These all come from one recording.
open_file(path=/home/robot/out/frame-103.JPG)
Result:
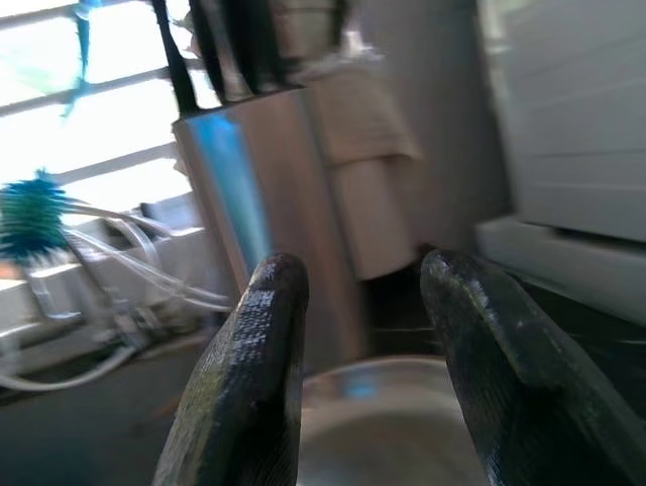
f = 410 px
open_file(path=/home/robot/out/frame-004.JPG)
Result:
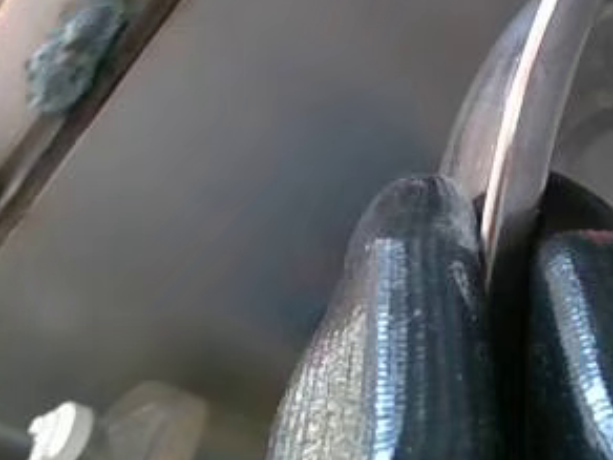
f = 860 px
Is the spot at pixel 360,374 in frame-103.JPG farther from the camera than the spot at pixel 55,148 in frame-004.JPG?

no

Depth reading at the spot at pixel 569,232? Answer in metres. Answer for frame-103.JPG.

0.434 m

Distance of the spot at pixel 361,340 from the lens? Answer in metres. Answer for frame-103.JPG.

0.324 m

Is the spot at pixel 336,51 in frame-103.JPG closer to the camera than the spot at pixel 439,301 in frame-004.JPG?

no

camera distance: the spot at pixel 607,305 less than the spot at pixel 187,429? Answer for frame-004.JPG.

yes

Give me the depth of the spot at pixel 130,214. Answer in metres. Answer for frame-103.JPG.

0.576 m

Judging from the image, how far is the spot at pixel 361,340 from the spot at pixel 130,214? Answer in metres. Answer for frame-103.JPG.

0.414 m

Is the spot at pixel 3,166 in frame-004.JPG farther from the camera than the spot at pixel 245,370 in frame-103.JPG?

yes

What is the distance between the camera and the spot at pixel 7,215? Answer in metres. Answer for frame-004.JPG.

0.416 m

